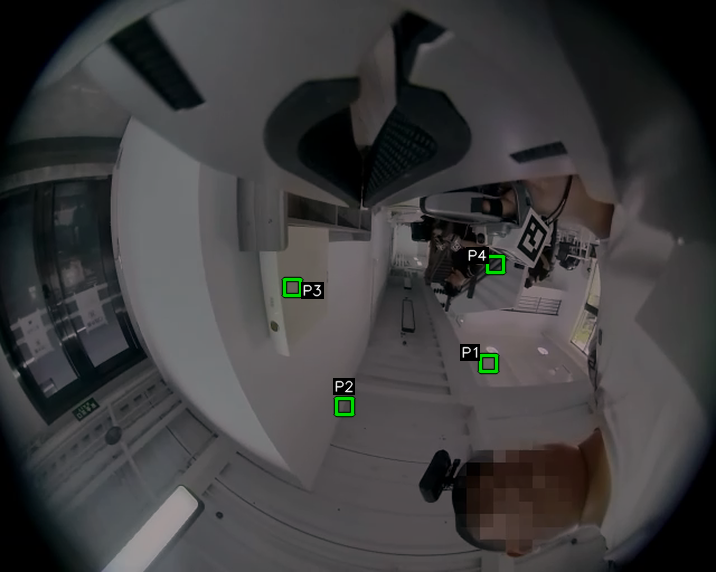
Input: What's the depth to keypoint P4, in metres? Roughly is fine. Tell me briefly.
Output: About 3.4m from the camera.
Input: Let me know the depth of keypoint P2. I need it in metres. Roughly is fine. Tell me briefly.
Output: About 1.5m.
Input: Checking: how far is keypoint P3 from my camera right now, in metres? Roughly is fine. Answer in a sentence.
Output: I'd estimate 0.4m.
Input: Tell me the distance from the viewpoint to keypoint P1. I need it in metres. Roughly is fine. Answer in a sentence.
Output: The depth is 5.4m.
